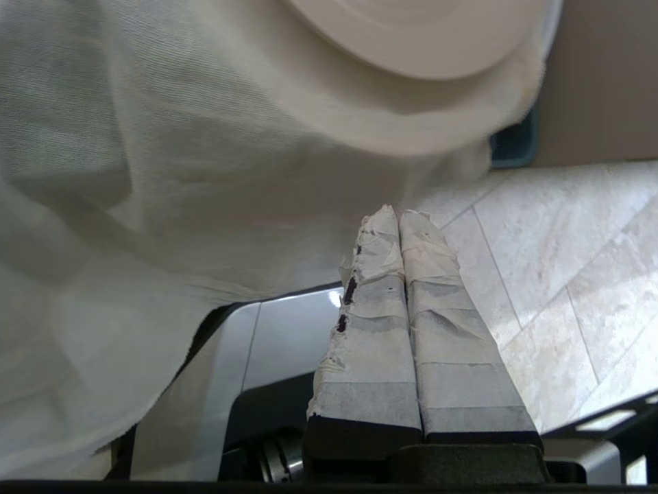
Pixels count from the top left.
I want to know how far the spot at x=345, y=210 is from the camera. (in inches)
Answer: The camera sees the spot at x=345, y=210 at a depth of 10.8 in.
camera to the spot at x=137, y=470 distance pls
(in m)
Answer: The estimated depth of the spot at x=137, y=470 from the camera is 0.437 m.
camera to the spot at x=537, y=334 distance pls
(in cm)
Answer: The estimated depth of the spot at x=537, y=334 from the camera is 103.0 cm.
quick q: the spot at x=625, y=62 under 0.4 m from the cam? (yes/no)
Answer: Yes
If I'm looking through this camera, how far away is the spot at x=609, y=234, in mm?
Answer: Measured from the camera, the spot at x=609, y=234 is 1126 mm away.
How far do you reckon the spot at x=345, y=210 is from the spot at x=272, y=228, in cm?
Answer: Between the spot at x=345, y=210 and the spot at x=272, y=228, the distance is 4.6 cm.
